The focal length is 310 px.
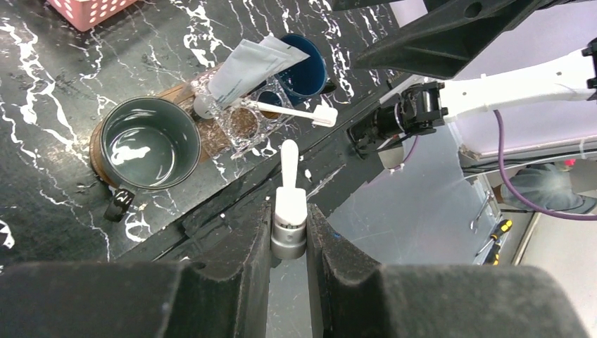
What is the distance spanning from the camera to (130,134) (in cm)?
34.5

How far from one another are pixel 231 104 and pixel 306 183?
225mm

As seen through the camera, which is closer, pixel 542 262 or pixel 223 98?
pixel 223 98

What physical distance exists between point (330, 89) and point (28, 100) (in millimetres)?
370

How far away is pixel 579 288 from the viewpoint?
7.068 feet

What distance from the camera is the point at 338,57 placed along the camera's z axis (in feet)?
2.000

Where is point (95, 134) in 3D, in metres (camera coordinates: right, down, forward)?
(-0.221, -0.042, 0.337)

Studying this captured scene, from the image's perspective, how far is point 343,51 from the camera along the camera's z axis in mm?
619

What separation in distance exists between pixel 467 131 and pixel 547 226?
275.0 cm

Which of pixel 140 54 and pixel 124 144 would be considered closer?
pixel 124 144

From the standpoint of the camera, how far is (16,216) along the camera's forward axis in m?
0.310

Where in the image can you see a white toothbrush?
(287, 184)

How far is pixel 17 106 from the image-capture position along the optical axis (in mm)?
321

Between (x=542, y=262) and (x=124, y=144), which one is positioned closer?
(x=124, y=144)

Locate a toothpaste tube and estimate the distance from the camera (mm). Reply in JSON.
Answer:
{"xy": [247, 67], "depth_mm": 285}

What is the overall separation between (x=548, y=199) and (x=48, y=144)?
164.9 cm

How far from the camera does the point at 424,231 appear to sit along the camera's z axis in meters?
0.698

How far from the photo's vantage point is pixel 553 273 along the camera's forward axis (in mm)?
2337

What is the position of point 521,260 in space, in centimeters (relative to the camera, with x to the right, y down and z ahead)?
(196.6, 76.5, 258.7)
